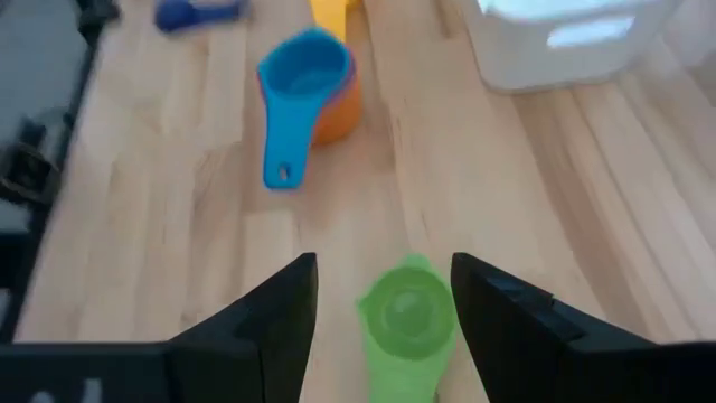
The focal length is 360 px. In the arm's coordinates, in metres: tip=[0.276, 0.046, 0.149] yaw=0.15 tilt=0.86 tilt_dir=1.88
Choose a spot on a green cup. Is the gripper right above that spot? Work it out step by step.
Green cup: at (406, 308)
Where the gripper would land: (409, 333)
Error right in the image ≈ -0.001 m
Error up in the image ≈ 0.016 m
Image right, in the arm's axes = (cos(yaw), sin(yaw)) = (cos(0.15), sin(0.15)) = (0.989, 0.149)
Image up, in the arm's axes = (-sin(yaw), cos(yaw)) = (-0.149, 0.989)
Move = error right * image right + error up * image up = -0.001 * (0.989, 0.149) + 0.016 * (-0.149, 0.989) = (-0.003, 0.016) m
New position = tip + move = (0.276, 0.046) + (-0.003, 0.016) = (0.273, 0.062) m
Distance to move = sqrt((-0.003)^2 + 0.016^2) = 0.016 m
Lined up (within 0.02 m)? 0.016 < 0.02, so yes
